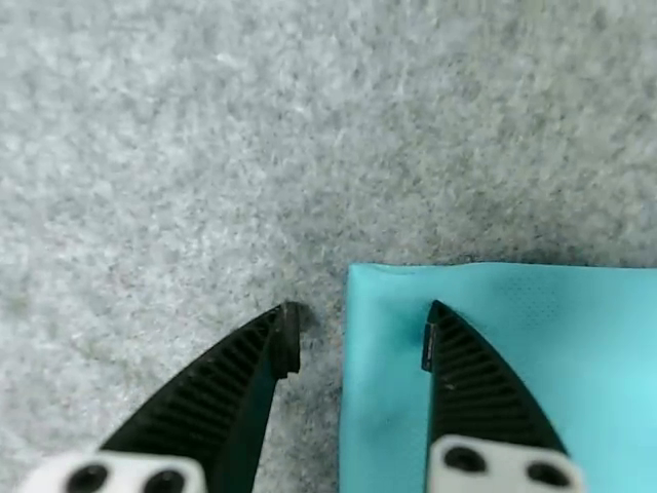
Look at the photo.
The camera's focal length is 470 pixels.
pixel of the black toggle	not in the image
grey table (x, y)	205,154
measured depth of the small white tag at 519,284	not found
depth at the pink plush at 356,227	not found
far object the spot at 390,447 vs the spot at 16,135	the spot at 390,447
